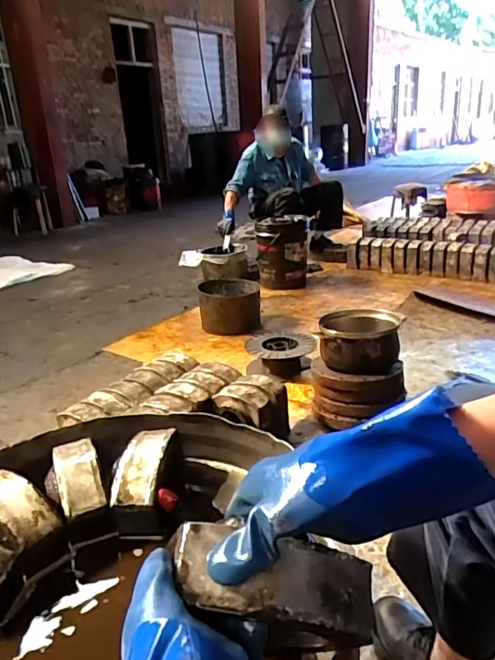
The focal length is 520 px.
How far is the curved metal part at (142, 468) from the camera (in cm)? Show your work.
Edge pixels: (174, 429), (111, 507)
True size ≈ 14.7 cm
Size in pixels = √((174 − 111)² + (507 − 429)²) = 100 px
Depth = focal length × true size ÷ size in pixels = 520 × 14.7 ÷ 100 = 76.4 cm
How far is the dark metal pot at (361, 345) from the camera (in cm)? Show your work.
Edge pixels: (319, 342), (400, 343)
True size ≈ 22.3 cm
Size in pixels = √((400 − 319)² + (343 − 342)²) = 81 px
Depth = focal length × true size ÷ size in pixels = 520 × 22.3 ÷ 81 = 143.2 cm
